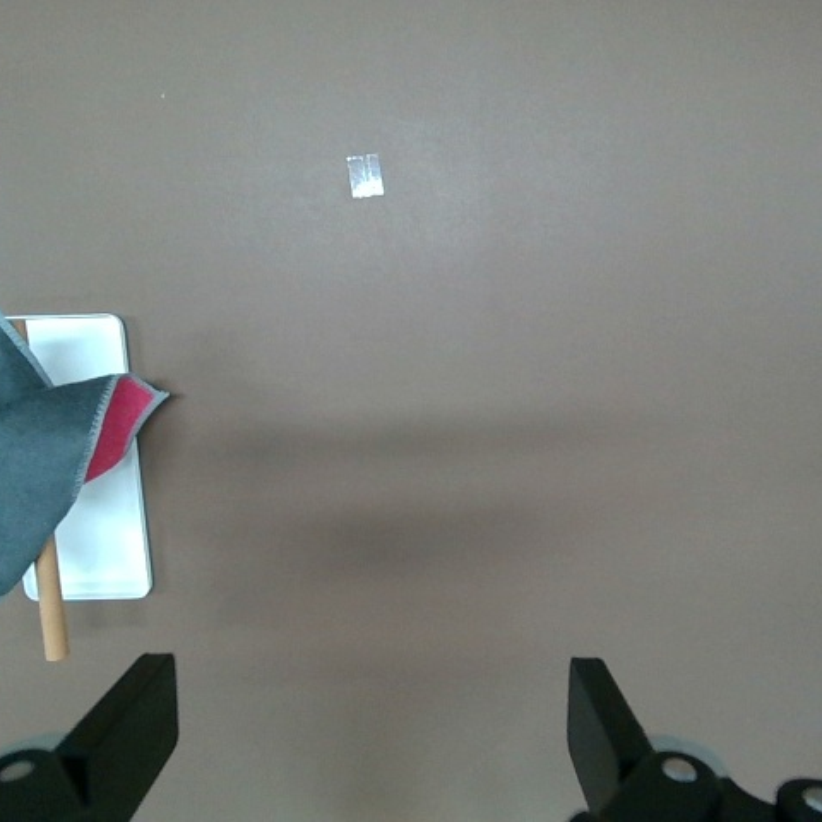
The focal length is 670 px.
(1) Robot, is the cloth at (4,449) under 8 in from your finger tips? Reply YES or NO.
Solution: NO.
